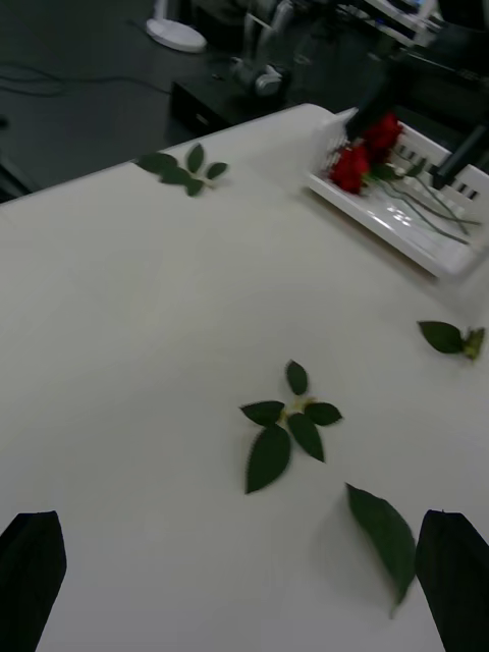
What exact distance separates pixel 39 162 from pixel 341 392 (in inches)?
72.25

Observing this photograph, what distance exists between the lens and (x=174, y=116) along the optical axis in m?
2.37

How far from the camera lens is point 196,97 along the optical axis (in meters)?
2.22

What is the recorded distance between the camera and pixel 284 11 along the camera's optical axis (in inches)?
78.74

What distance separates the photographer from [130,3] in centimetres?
336.6

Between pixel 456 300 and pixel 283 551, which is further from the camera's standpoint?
pixel 456 300

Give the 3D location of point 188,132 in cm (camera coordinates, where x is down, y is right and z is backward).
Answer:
(-112.8, -31.1, -231.6)

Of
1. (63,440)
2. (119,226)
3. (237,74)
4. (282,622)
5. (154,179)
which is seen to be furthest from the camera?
(237,74)

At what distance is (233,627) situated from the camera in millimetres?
315

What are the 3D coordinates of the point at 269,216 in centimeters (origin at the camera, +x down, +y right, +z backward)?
(-18.7, 4.6, -68.0)

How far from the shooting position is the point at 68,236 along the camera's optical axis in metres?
0.52

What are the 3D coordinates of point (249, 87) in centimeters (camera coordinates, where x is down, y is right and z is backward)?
(-138.1, 3.9, -228.5)

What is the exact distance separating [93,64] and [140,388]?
9.307 ft

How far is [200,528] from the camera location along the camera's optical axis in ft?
1.16

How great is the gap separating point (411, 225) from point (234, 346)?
1.651ft

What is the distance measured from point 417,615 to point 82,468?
0.33 m

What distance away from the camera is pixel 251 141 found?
829mm

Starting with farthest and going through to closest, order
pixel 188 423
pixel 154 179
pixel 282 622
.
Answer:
pixel 154 179, pixel 188 423, pixel 282 622

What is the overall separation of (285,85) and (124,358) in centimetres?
257.4

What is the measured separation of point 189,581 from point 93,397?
189mm

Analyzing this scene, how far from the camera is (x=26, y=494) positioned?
0.33 m

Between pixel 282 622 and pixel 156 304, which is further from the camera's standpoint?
pixel 156 304
